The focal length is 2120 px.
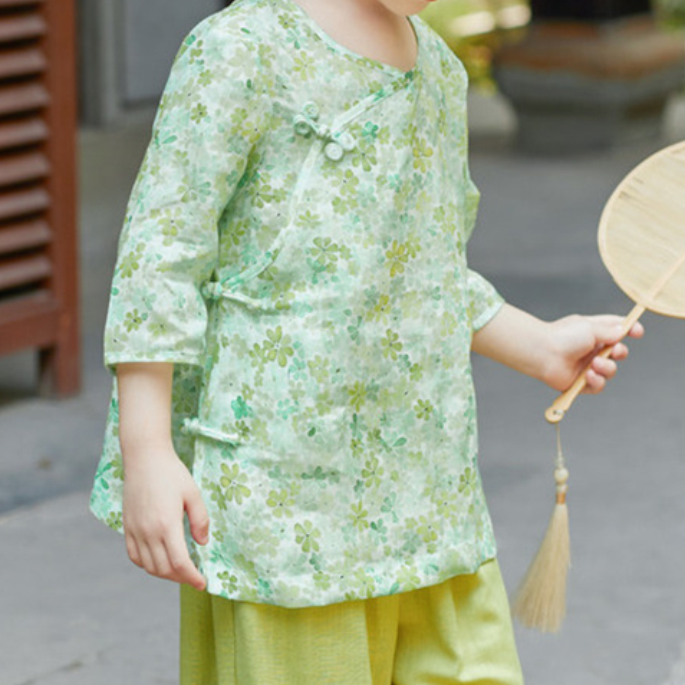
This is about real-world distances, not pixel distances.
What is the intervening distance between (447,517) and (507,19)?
12.9 meters

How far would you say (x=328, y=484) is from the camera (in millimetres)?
2379

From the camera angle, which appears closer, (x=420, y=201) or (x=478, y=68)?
(x=420, y=201)

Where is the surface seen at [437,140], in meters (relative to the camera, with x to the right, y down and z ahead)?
(0.11, -0.24, 2.49)

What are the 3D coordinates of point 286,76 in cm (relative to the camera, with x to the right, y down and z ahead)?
(-6, -29, 234)

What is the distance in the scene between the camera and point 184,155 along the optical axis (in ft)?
7.55

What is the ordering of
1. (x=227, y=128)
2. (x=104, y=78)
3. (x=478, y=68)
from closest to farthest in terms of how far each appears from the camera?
(x=227, y=128)
(x=104, y=78)
(x=478, y=68)

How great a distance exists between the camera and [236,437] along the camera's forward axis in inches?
93.0

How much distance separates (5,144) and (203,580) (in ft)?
9.89

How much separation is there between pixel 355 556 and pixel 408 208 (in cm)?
40

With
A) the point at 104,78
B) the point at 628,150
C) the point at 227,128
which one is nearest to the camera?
the point at 227,128

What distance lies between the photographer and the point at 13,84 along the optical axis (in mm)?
5284

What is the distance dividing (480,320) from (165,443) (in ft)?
1.60

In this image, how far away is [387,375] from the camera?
241 centimetres

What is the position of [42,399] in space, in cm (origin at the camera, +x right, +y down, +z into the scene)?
(-78, 15, 549)

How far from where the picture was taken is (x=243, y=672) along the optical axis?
2398 mm

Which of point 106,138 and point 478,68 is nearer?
point 106,138

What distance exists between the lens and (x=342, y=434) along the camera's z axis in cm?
238

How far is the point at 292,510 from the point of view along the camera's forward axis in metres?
2.36

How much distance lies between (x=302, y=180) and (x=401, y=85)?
0.17 m

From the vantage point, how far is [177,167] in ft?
7.55

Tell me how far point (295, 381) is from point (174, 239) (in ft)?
0.68

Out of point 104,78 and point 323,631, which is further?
point 104,78
